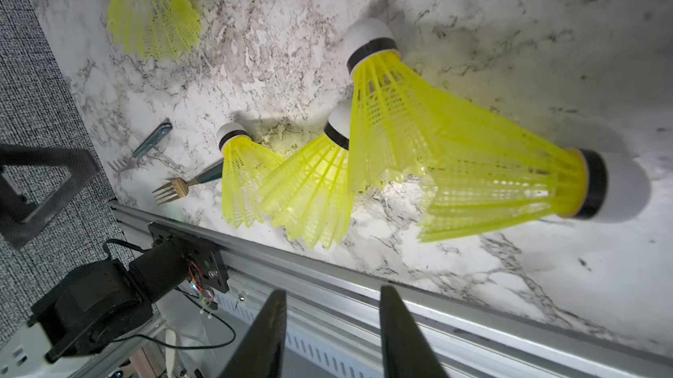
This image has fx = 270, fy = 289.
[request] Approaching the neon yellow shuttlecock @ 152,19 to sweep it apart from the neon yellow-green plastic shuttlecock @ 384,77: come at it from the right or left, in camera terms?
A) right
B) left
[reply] A
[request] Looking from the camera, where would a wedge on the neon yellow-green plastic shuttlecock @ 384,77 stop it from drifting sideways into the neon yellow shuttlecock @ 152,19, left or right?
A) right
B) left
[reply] B
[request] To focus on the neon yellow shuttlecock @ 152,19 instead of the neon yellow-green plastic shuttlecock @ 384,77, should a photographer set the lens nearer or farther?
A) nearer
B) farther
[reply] B
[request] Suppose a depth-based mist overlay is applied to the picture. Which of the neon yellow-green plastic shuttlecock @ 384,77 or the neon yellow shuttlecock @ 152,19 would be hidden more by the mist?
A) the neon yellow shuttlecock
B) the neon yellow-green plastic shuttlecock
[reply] A
